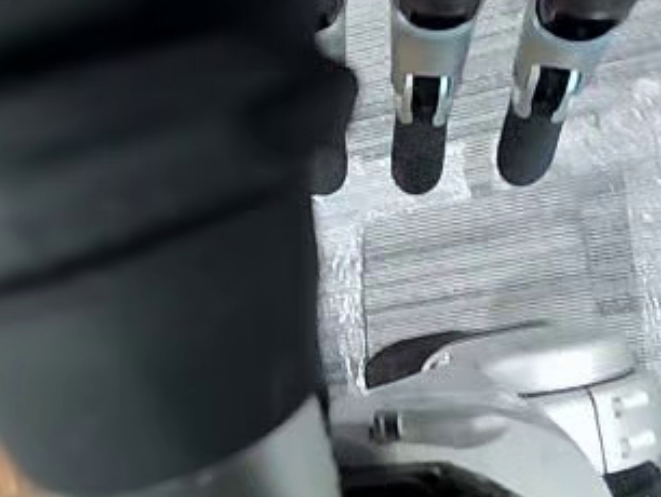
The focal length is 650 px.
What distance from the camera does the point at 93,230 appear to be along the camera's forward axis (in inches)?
2.14

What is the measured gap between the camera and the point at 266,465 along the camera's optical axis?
66mm

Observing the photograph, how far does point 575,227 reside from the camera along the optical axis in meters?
0.583

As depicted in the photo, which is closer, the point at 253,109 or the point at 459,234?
the point at 253,109

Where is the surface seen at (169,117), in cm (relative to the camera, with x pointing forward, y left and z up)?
(5.5, 1.3, 1.0)

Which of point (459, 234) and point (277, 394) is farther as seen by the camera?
point (459, 234)

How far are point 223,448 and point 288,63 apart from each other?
37 mm

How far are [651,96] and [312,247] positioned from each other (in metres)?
0.601

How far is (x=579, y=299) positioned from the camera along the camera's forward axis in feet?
1.874

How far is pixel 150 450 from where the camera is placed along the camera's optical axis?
0.063 meters

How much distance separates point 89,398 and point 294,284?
0.072 ft

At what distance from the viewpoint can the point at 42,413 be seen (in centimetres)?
6.1

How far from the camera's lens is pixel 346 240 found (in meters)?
0.643

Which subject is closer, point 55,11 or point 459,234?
point 55,11

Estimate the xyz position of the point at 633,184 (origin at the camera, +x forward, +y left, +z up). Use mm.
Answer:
(573, -267, 55)

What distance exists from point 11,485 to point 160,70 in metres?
0.361

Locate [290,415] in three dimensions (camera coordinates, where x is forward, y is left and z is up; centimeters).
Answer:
(6.9, 0.4, -1.8)

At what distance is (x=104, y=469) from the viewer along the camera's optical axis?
0.063 m

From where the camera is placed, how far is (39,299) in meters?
0.056

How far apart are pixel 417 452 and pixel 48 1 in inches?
7.31
